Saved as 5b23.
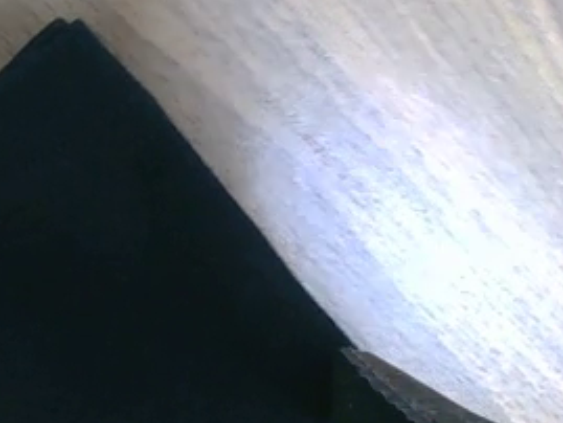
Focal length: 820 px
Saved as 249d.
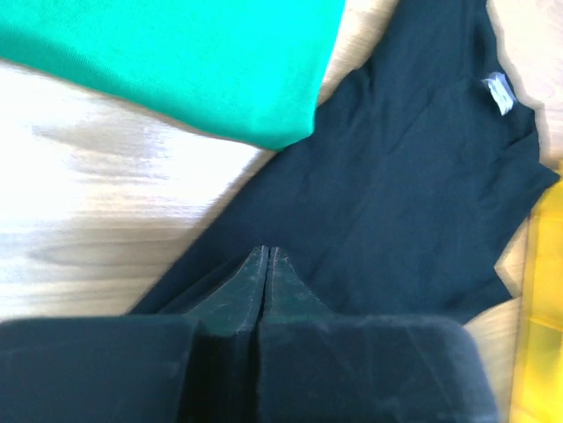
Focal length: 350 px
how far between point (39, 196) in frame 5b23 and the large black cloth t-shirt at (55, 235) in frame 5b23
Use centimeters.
0.8
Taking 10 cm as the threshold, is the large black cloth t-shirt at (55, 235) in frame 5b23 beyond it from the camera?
yes
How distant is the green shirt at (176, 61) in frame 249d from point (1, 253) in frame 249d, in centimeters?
12.3
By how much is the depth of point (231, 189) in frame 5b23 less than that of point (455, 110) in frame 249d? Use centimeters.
14.7
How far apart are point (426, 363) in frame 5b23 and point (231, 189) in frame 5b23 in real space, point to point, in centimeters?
5.6
